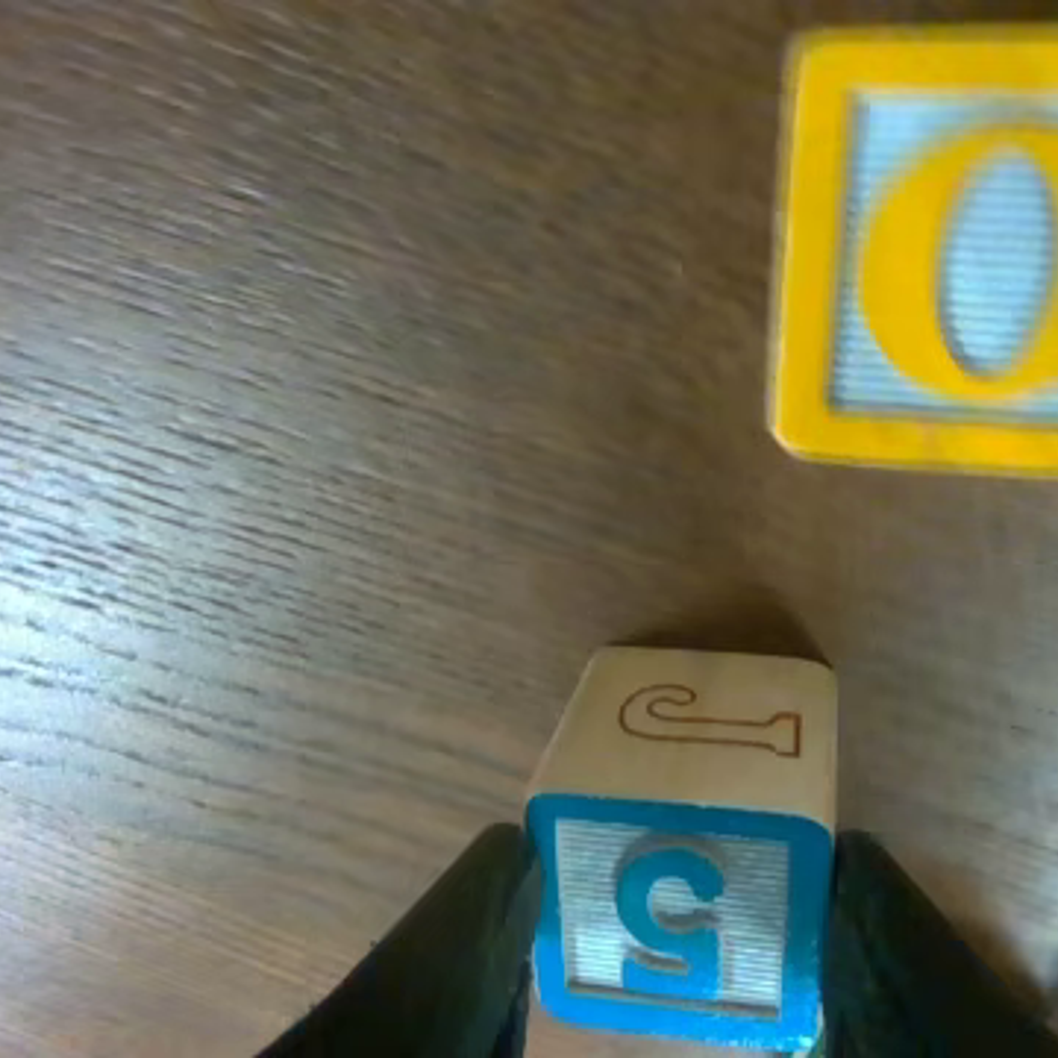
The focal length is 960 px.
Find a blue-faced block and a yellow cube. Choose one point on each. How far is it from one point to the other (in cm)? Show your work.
Blue-faced block: at (677, 812), depth ≈ 9.1 cm
Yellow cube: at (1012, 151), depth ≈ 6.6 cm
Offset in the image plane ≈ 5.8 cm
Depth offset = 9.1 - 6.6 = 2.5 cm
Distance = √(offset in the image plane² + depth offset²) = √(5.8² + 2.5²) = 6.3 cm
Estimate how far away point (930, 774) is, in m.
0.119
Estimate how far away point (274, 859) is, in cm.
14.2
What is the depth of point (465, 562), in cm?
11.9
